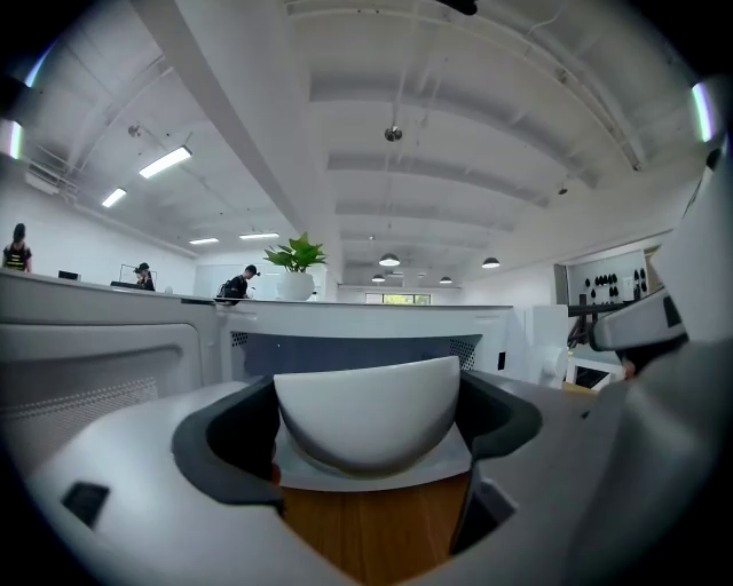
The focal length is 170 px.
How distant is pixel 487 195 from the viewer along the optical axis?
3358 millimetres

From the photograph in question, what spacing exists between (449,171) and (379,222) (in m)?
2.292

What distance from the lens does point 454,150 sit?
2.405 metres

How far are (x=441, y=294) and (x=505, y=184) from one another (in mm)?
4774

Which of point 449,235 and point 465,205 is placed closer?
point 465,205

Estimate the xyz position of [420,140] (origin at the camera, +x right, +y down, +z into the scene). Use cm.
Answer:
(89.7, -257.7, 228.5)

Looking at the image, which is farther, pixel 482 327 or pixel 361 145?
pixel 361 145

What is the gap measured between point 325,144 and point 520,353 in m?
3.580

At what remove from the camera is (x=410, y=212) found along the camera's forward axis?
4.306m

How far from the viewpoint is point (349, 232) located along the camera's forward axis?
5332 millimetres

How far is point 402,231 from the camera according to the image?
5.184 meters

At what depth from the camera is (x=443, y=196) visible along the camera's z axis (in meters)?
3.669

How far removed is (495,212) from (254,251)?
7.140 m

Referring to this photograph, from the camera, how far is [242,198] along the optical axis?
10.513 ft

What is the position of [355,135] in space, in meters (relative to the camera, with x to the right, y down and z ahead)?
(-0.198, -2.580, 2.252)

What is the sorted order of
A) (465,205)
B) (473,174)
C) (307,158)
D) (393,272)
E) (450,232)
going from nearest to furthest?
1. (307,158)
2. (473,174)
3. (465,205)
4. (450,232)
5. (393,272)

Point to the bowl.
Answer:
[367, 412]

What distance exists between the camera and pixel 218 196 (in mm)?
2912

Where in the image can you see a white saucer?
(395, 482)
